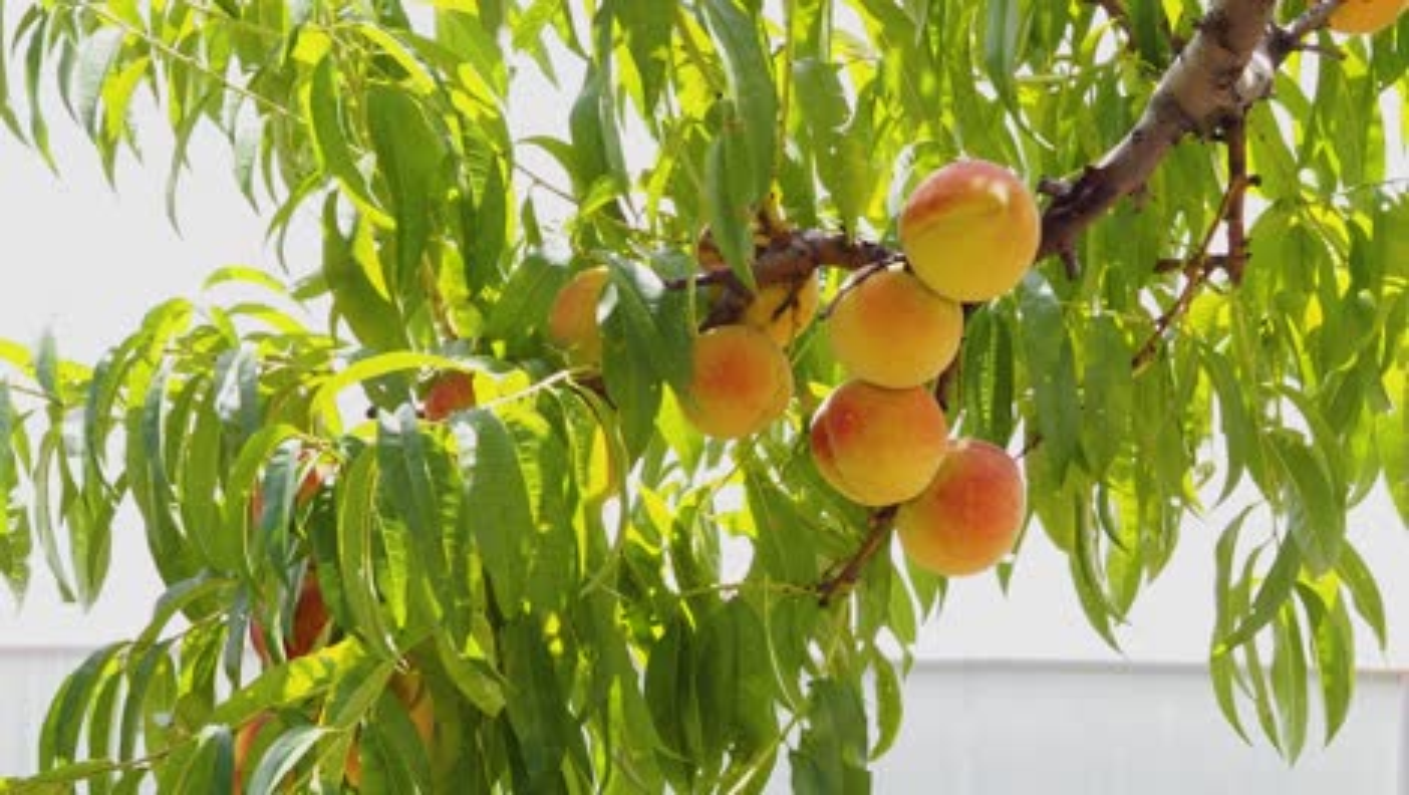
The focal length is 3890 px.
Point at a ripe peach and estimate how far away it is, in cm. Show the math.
Position in the image: (877, 441)
Edges: (811, 438), (946, 444)
Apparent size = √((946 − 811)² + (444 − 438)²) = 135 px
Physical size ≈ 7.2 cm
Depth = focal length × physical size / apparent size = 3890 × 7.2 / 135 = 207.5 cm
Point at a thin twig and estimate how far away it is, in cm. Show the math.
Position in the image: (859, 558)
Edges: (823, 606), (895, 507)
Apparent size = √((895 − 823)² + (606 − 507)²) = 122 px
Physical size ≈ 6.8 cm
Depth = focal length × physical size / apparent size = 3890 × 6.8 / 122 = 216.8 cm
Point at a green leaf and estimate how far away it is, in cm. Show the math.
Position in the image: (416, 501)
Edges: (395, 414), (438, 615)
Apparent size = √((438 − 395)² + (615 − 414)²) = 206 px
Physical size ≈ 9.7 cm
Depth = focal length × physical size / apparent size = 3890 × 9.7 / 206 = 183.2 cm
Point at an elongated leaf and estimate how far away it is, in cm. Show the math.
Position in the image: (407, 176)
Edges: (395, 91), (410, 293)
Apparent size = √((410 − 395)² + (293 − 91)²) = 203 px
Physical size ≈ 10.3 cm
Depth = focal length × physical size / apparent size = 3890 × 10.3 / 203 = 197.4 cm
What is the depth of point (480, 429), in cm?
184.1
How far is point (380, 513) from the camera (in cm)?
188.0
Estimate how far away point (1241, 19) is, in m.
2.000
